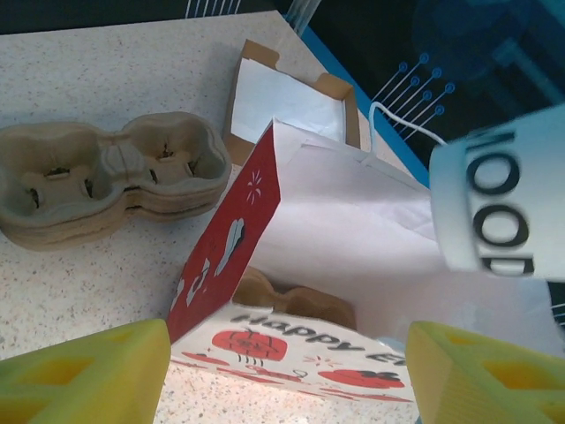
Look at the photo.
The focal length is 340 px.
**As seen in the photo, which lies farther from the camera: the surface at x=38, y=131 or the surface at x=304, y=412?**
It would be the surface at x=304, y=412.

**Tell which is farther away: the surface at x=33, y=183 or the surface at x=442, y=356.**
The surface at x=33, y=183 is the more distant one.

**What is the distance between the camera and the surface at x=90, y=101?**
I'd estimate 44.1 centimeters.

